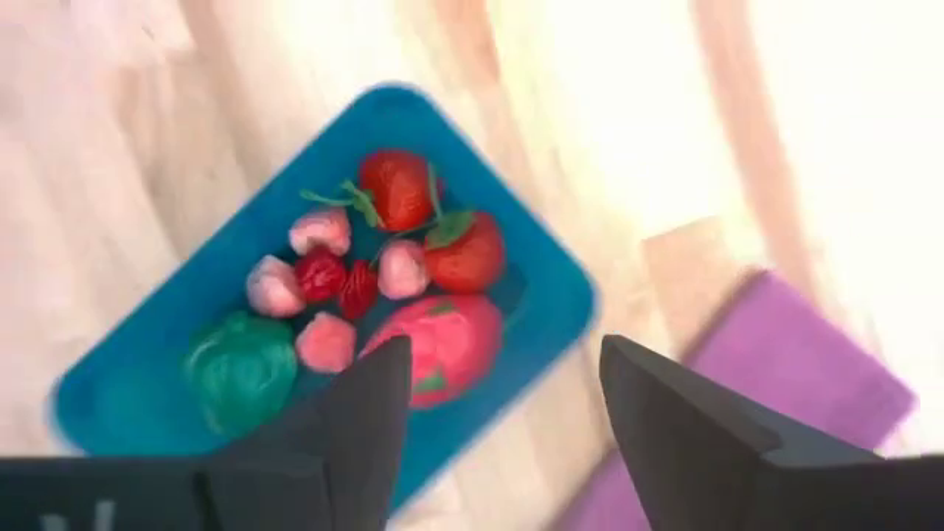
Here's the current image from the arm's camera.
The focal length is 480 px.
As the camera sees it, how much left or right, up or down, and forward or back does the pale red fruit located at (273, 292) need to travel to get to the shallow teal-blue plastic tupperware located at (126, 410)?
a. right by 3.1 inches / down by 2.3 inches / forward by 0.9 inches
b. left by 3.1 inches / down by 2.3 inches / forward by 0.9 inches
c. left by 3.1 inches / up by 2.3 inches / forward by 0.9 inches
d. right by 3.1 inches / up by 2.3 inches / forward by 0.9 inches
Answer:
b
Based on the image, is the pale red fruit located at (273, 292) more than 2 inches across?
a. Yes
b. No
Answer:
b
